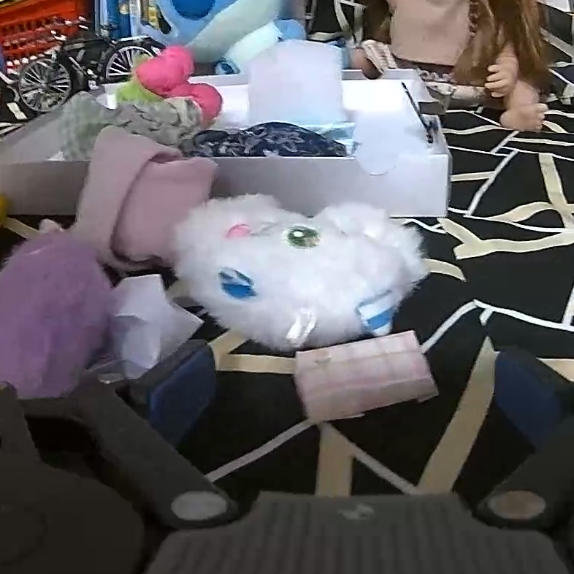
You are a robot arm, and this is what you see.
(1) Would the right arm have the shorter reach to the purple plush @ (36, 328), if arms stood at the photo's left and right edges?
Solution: No
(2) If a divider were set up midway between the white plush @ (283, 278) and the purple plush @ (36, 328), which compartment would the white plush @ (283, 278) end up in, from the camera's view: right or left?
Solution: Right
